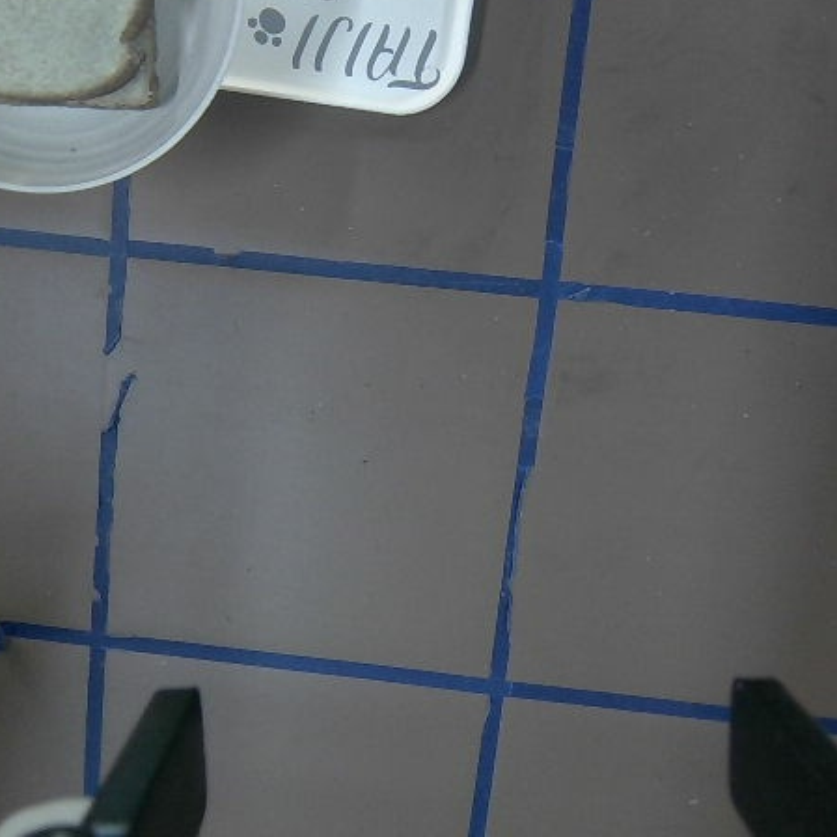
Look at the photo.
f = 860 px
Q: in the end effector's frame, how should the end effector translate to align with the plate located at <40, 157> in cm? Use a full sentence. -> Aiming the tool tip at the plate located at <40, 157> without moving forward requires 18.6 cm left and 14.6 cm up.
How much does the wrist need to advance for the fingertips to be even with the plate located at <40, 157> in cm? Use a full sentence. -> The approach depth from the fingertips to the plate located at <40, 157> is about 27.3 cm.
